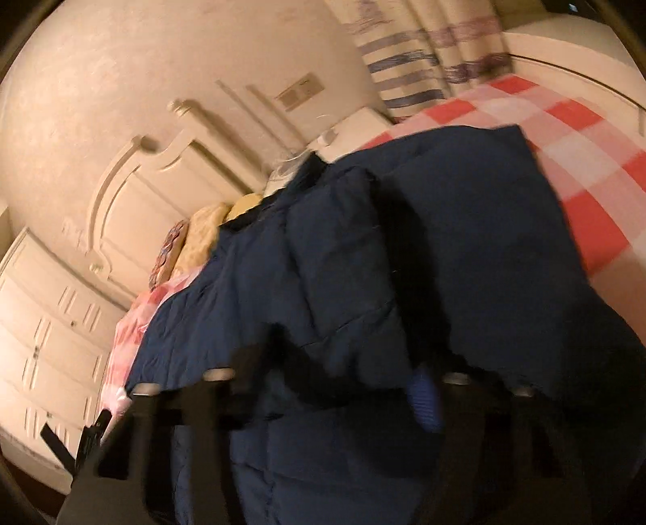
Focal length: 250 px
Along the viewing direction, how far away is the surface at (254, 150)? It's 0.951 m away.
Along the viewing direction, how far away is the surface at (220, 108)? It's 0.794 m away.
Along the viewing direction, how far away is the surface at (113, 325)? It's 1.573 m away.
